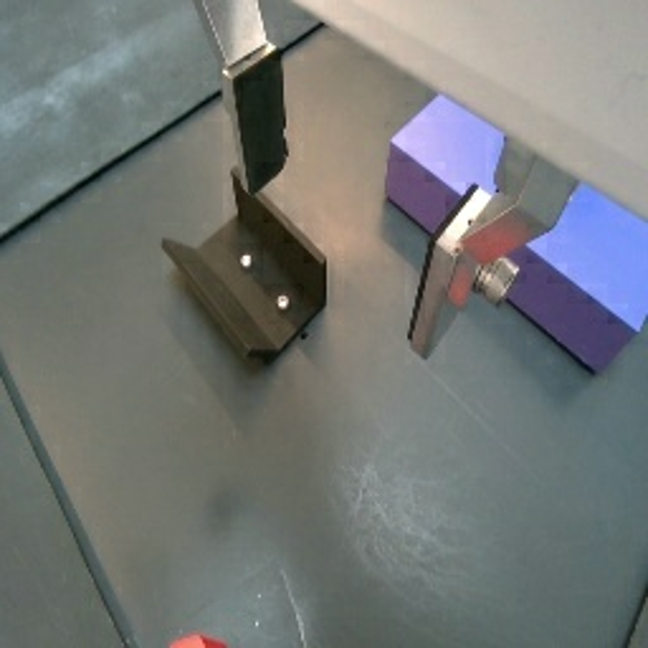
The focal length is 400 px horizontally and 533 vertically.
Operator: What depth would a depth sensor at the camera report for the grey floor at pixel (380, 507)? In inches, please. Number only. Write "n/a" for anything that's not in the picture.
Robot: 11.3
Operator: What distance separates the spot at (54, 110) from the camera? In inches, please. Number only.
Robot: 16.2
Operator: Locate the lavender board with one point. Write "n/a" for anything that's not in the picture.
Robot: (598, 259)
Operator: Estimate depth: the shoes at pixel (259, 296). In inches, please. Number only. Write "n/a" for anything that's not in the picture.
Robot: n/a
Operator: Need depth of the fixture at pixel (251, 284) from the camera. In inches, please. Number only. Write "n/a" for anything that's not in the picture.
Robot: 14.3
